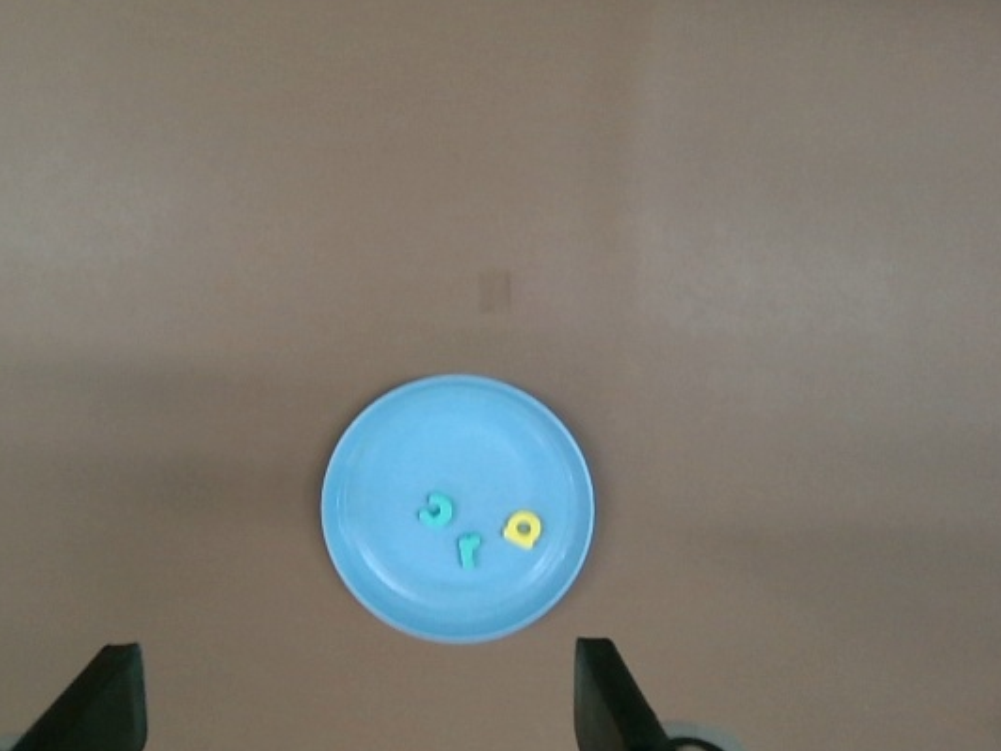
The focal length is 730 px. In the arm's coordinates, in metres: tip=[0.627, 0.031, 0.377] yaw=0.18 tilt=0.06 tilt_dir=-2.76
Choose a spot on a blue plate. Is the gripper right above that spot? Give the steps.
Blue plate: pixel (424, 450)
Where the gripper would land: (429, 414)
Error right in the picture ≈ -0.005 m
Error up in the picture ≈ -0.028 m
Picture right, in the arm's axes = (cos(yaw), sin(yaw)) = (cos(0.18), sin(0.18)) = (0.984, 0.179)
Picture up, in the arm's axes = (-sin(yaw), cos(yaw)) = (-0.179, 0.984)
Move = error right × picture right + error up × picture up = -0.005 × (0.984, 0.179) + (-0.028) × (-0.179, 0.984) = (0.000, -0.028) m
New position = tip + move = (0.627, 0.031) + (0.000, -0.028) = (0.627, 0.003) m
Length of the move = √(0.000² + (-0.028)²) = 0.028 m
Lined up (within 0.02 m)? 0.028 ≥ 0.02, so no
